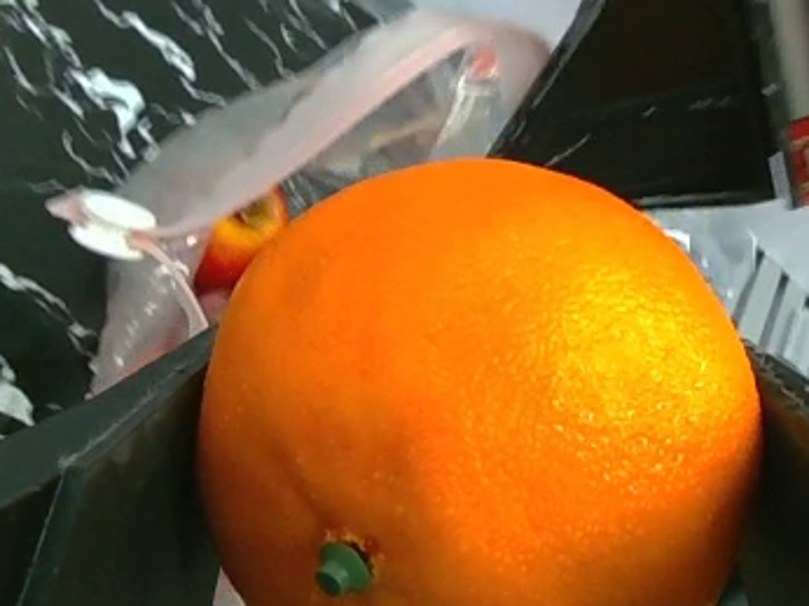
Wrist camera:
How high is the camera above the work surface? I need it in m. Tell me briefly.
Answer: It's 0.413 meters up.
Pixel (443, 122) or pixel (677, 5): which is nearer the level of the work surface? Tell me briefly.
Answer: Pixel (443, 122) is lower.
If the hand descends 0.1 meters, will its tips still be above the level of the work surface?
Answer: yes
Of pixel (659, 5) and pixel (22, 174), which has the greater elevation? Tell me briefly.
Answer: It's pixel (659, 5).
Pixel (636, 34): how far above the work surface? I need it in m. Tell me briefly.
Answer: Its height is 0.312 meters.
